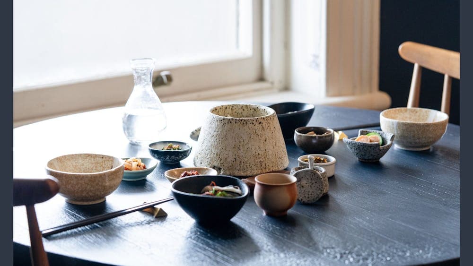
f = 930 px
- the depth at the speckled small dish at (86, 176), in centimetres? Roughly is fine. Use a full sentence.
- The depth of the speckled small dish at (86, 176) is 164 centimetres.
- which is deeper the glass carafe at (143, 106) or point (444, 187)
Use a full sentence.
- Between the glass carafe at (143, 106) and point (444, 187), the greater distance from the camera belongs to the glass carafe at (143, 106).
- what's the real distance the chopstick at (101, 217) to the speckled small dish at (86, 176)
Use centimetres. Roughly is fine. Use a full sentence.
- The real-world distance between the chopstick at (101, 217) and the speckled small dish at (86, 176) is approximately 9 centimetres.
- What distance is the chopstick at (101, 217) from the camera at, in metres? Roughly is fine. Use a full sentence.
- The chopstick at (101, 217) has a depth from the camera of 1.60 metres.
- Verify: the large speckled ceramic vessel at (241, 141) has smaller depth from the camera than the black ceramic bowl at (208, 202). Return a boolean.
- False
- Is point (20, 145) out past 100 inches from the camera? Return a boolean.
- False
